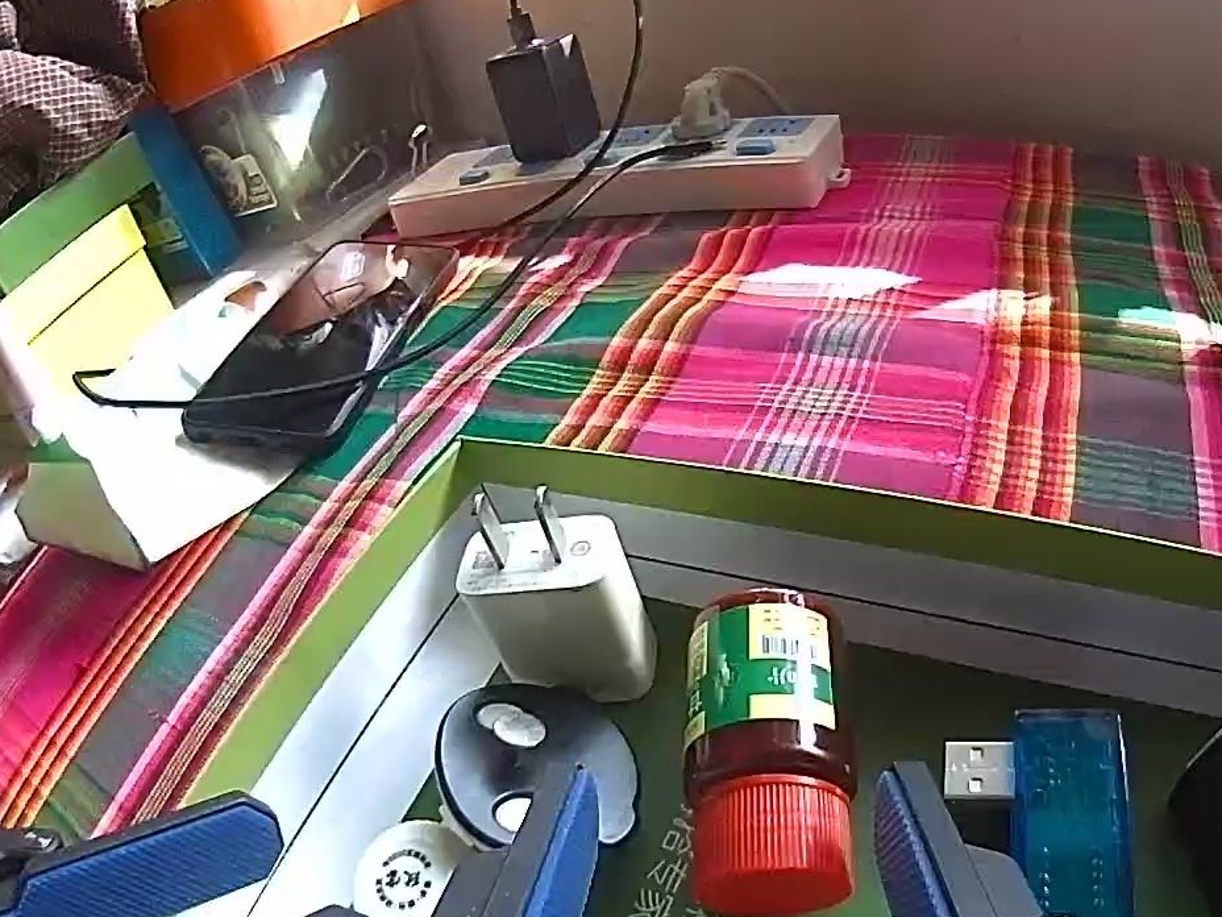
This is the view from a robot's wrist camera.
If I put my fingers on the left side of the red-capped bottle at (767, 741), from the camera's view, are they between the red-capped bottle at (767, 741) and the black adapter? yes
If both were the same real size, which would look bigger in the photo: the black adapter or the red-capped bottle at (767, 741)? the red-capped bottle
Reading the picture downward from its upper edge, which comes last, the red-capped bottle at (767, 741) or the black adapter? the red-capped bottle
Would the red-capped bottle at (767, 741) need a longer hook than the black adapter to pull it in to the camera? no
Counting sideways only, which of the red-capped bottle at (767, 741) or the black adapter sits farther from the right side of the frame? the black adapter
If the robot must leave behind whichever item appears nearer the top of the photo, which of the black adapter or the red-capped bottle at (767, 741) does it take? the red-capped bottle
